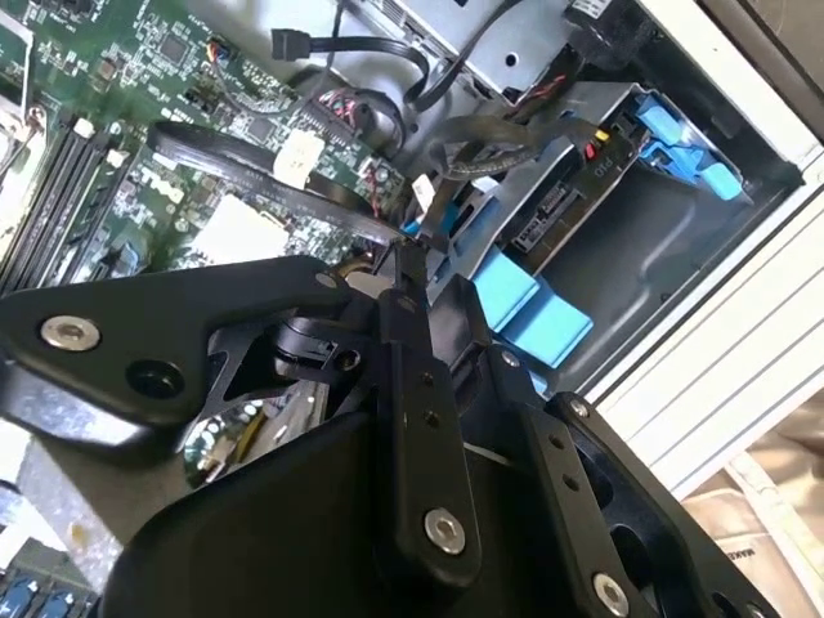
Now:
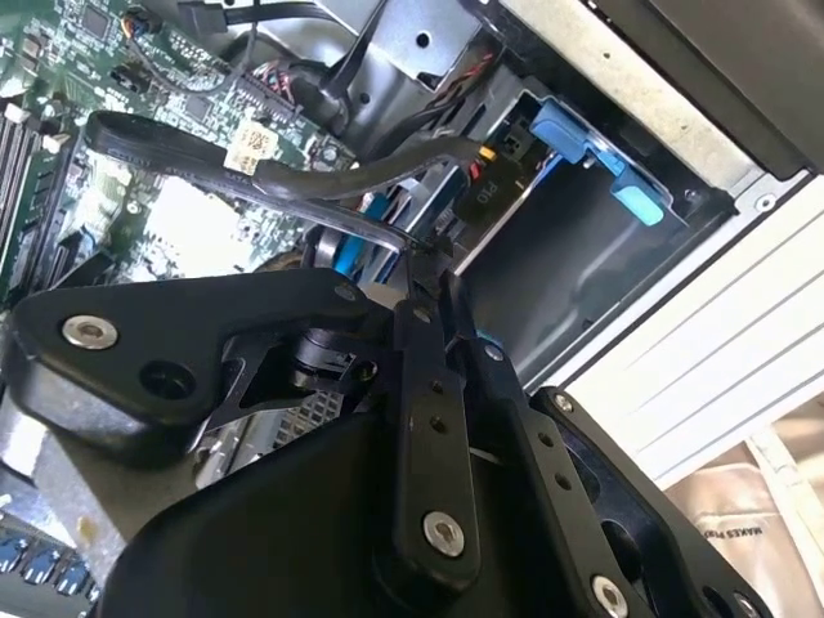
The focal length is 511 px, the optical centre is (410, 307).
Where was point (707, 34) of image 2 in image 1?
[791, 34]
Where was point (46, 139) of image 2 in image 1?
[112, 153]
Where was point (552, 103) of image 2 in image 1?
[653, 96]
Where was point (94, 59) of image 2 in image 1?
[166, 83]
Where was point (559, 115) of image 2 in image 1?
[658, 105]
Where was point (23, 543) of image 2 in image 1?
[34, 586]
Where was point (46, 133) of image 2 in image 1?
[111, 147]
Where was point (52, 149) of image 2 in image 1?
[115, 163]
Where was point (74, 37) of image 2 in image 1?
[150, 62]
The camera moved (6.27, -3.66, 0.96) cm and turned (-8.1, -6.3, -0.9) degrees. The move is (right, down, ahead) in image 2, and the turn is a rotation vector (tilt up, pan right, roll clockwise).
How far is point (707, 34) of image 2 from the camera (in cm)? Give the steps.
Same point in image 1: (791, 34)
Lens distortion: small
Without the rotation = (791, 34) rotated by (8.1, 6.3, 0.9) degrees = (938, -95)
Parallax in x = 938 − 707 = 231 px
Pixels from centre = 938 − 410 = 528 px
Depth = (focal length × move right − pixels from centre × move ahead) ÷ parallax = (511 × 6.27 − 528 × 0.96) ÷ 231 = (3203.97 − 506.88) ÷ 231 = 2697.09 ÷ 231 = 11.7 cm
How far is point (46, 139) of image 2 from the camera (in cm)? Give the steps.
Same point in image 1: (112, 153)
Lens distortion: small
Without the rotation = (112, 153) rotated by (8.1, 6.3, 0.9) degrees = (173, 77)
Parallax in x = 173 − 46 = 127 px
Pixels from centre = 173 − 410 = -237 px
Depth = (focal length × move right − pixels from centre × move ahead) ÷ parallax = (511 × 6.27 − (-237) × 0.96) ÷ 127 = (3203.97 − (-227.52)) ÷ 127 = 3431.49 ÷ 127 = 27.0 cm
